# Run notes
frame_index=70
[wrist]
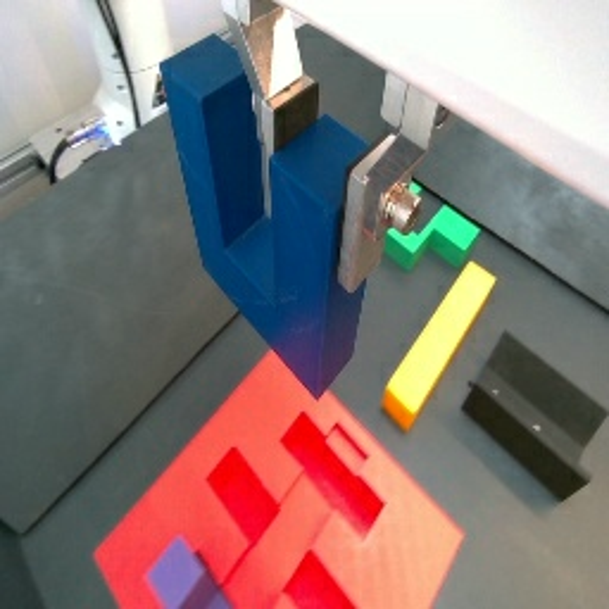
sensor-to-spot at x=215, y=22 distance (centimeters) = 93.4
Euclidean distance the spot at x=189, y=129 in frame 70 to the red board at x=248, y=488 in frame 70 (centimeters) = 29.3
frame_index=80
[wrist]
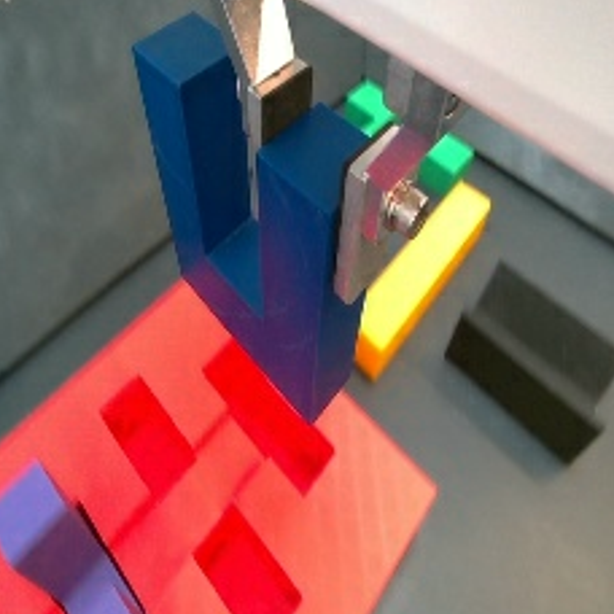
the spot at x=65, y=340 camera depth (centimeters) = 38.3
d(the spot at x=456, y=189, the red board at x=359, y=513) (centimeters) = 29.9
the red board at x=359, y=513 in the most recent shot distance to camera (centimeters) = 27.0
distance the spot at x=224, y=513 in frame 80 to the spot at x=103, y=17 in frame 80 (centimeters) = 36.9
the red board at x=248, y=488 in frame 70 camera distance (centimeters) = 38.7
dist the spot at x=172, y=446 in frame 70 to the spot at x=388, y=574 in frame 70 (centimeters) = 25.1
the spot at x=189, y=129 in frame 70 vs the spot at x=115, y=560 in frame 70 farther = spot at x=115, y=560 in frame 70
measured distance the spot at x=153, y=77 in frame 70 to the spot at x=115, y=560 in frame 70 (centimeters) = 47.6
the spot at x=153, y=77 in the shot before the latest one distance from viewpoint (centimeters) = 54.1
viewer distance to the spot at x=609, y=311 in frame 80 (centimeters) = 43.9
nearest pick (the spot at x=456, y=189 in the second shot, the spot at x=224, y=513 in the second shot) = spot at x=224, y=513 in the second shot
